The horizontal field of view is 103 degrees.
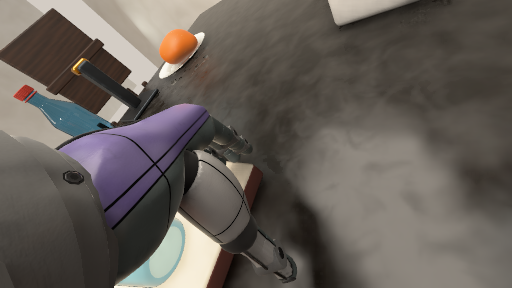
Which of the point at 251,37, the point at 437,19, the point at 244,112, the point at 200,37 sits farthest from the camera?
the point at 200,37

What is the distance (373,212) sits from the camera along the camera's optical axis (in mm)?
158

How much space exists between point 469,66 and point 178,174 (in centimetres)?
24.7

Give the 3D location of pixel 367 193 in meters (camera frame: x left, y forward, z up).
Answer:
(-0.091, 0.168, -0.040)

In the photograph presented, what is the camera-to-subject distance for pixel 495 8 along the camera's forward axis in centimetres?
19.1

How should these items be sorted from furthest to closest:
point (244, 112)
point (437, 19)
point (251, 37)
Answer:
point (251, 37) > point (244, 112) > point (437, 19)

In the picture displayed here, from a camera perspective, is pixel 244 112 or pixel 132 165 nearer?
pixel 132 165

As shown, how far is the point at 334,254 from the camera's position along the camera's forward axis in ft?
0.52

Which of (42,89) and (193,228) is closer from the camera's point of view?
(193,228)

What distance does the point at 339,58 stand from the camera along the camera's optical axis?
0.895 feet

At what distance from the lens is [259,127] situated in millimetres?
288

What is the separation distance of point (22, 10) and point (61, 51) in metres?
4.13

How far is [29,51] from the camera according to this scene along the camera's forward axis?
105.1cm

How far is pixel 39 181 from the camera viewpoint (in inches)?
1.50

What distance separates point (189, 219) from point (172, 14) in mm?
3020

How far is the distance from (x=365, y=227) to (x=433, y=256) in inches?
1.57

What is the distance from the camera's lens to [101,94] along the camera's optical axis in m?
1.28

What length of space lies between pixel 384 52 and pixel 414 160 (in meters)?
0.14

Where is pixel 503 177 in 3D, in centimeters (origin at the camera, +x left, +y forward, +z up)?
(-15.6, 12.9, -2.1)

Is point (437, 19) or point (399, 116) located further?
point (437, 19)

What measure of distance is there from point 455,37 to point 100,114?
548.2cm

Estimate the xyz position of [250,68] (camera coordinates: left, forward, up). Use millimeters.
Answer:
(11, 399, 147)

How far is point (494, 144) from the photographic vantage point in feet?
0.46
